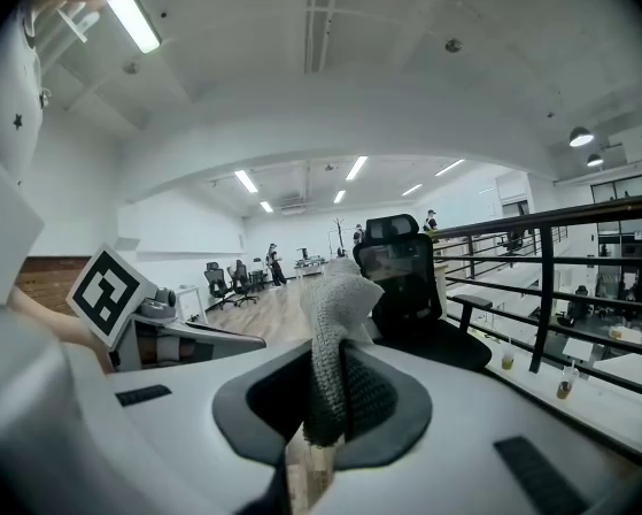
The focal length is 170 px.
Query: is the camera less than 160 cm away from the spot at pixel (242, 281)
Result: No.
Query: is the camera less than 300 cm away from the spot at pixel (399, 135)
Result: Yes.
Query: is the camera less than 900 cm away from the spot at pixel (245, 189)
Result: Yes.
Query: is the camera less than 6 cm away from the spot at pixel (318, 377)
Result: No.
